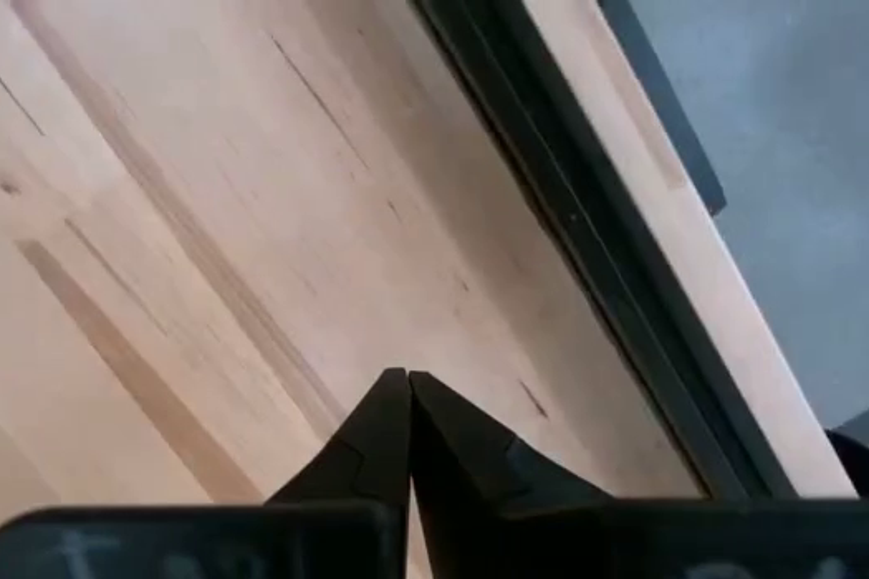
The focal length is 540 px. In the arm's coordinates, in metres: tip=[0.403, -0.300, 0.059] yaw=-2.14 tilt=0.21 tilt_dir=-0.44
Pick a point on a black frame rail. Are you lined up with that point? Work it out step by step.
Black frame rail: pixel (601, 248)
Going straight down, the gripper lands at: (401, 326)
Offset right in the image ~ 0.057 m
Offset up in the image ~ 0.026 m
Image right, in the arm's axes = (cos(yaw), sin(yaw)) = (cos(-2.14), sin(-2.14)) = (-0.539, -0.842)
Image up, in the arm's axes = (-sin(yaw), cos(yaw)) = (0.842, -0.539)
Move = offset right * image right + offset up * image up = 0.057 * (-0.539, -0.842) + 0.026 * (0.842, -0.539) = (-0.009, -0.062) m
Goal = tip + move = (0.403, -0.300) + (-0.009, -0.062) = (0.394, -0.362) m
Distance to move = sqrt((-0.009)**2 + (-0.062)**2) = 0.063 m
Lined up (within 0.02 m)? 0.063 >= 0.02, so no
